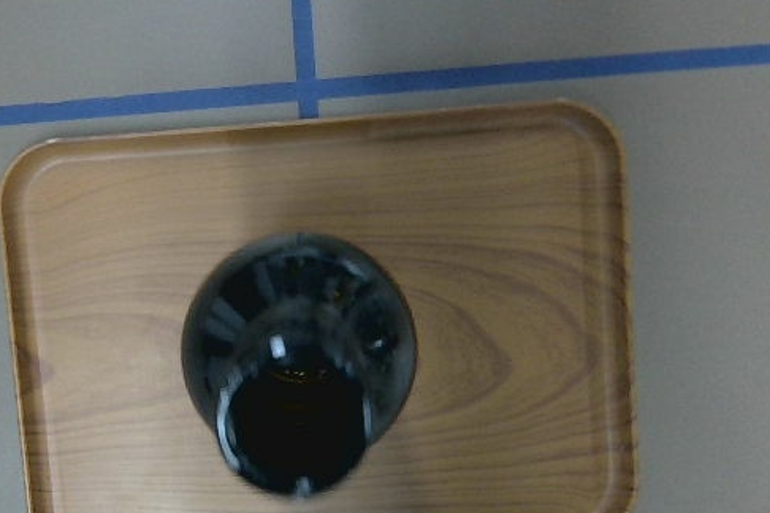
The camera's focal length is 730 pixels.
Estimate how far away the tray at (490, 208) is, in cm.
37.4
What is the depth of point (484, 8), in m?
0.365
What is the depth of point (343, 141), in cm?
36.9
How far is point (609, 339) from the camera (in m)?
0.374
